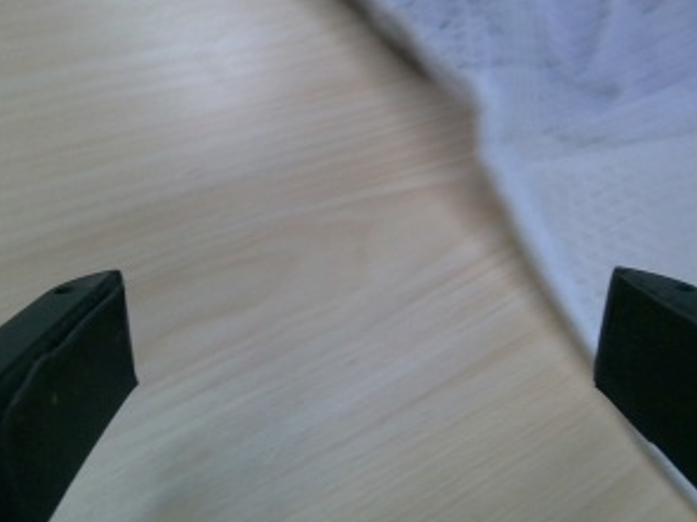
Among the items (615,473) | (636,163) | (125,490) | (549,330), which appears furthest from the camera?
(636,163)

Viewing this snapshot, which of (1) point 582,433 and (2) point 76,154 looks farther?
(2) point 76,154

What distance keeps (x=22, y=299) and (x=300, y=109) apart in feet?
0.419

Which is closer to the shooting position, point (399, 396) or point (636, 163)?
point (399, 396)

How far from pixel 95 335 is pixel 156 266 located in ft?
0.294

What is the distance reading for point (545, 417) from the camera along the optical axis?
16.0 cm

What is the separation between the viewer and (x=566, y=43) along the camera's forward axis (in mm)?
230

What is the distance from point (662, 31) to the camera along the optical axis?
24.2 centimetres

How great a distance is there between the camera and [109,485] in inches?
5.10

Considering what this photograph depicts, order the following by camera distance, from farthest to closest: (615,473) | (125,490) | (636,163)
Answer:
(636,163) > (615,473) > (125,490)

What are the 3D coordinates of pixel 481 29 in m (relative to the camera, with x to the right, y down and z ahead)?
(0.055, -0.098, 0.218)

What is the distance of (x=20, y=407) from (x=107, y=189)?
13.4 centimetres

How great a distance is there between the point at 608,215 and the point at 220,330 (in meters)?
0.154

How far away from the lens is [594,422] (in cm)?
16.2

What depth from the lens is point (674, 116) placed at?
23.8 centimetres

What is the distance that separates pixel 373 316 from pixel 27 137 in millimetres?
145

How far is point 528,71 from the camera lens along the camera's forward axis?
0.729 feet

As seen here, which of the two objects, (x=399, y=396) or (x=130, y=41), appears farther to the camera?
(x=130, y=41)

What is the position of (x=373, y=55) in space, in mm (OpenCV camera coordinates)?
(11, -97, 242)

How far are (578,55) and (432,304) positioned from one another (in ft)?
0.462

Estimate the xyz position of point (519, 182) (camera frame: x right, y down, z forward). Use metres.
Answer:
(0.063, -0.030, 0.195)

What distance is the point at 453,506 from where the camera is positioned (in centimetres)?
14.2

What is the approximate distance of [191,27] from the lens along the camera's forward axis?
0.232 m
